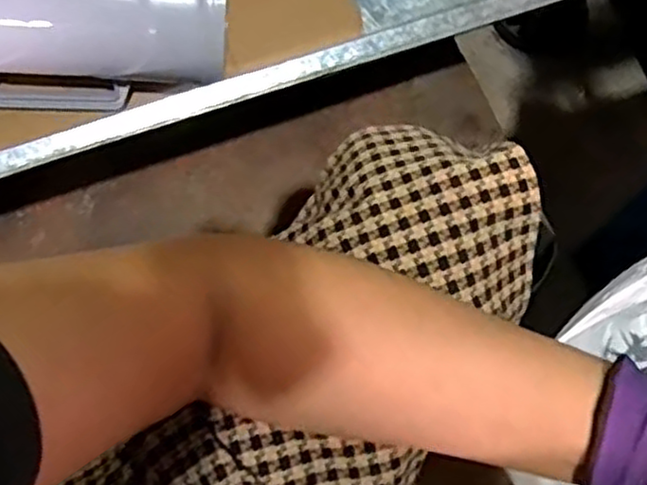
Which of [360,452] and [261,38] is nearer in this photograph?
[360,452]

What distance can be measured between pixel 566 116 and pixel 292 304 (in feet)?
3.054

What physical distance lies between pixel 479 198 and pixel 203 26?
1.420ft

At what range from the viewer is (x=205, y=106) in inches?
28.21

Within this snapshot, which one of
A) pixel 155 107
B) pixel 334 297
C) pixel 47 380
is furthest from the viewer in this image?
pixel 155 107

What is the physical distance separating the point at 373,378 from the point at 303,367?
1.31 inches

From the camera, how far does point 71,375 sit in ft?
0.904

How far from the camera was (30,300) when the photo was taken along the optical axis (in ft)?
0.903

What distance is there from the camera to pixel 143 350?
0.303m

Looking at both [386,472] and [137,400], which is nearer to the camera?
[137,400]

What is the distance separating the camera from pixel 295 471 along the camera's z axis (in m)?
0.415

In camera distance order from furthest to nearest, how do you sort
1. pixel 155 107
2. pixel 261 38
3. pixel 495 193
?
pixel 261 38
pixel 155 107
pixel 495 193

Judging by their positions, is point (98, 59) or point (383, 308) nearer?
point (383, 308)

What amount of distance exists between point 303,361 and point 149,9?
0.498 metres

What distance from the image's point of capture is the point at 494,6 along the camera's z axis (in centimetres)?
76.2

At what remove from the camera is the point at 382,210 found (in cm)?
41.9

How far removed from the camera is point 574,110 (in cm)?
114.9

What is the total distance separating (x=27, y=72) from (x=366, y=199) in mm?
504

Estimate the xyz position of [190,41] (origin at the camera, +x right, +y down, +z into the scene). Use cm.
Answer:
(-13.9, -21.2, 74.3)

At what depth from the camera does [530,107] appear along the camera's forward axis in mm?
1158

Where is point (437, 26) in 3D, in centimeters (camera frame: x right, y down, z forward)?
(12.0, -22.8, 74.8)

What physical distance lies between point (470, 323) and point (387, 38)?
472mm

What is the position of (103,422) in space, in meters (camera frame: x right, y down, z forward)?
(-0.088, 0.072, 0.296)
